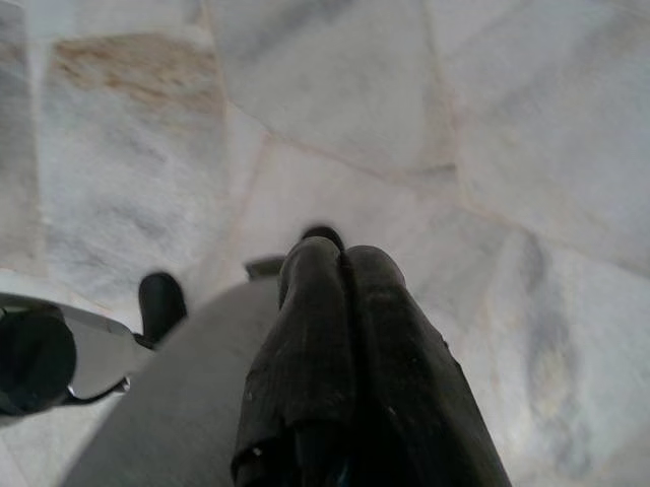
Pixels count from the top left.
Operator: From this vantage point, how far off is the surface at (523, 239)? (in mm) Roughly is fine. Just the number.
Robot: 601
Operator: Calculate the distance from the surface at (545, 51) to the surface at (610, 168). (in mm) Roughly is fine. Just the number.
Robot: 190
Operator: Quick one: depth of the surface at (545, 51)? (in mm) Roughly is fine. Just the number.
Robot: 576
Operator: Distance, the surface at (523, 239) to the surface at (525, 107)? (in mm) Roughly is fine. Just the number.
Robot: 191
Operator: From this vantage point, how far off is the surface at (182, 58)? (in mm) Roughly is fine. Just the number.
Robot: 624
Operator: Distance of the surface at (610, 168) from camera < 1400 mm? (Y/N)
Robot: Y
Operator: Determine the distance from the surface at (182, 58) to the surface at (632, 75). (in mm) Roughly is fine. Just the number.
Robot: 647
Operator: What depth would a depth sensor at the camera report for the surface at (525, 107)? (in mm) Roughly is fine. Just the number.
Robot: 584
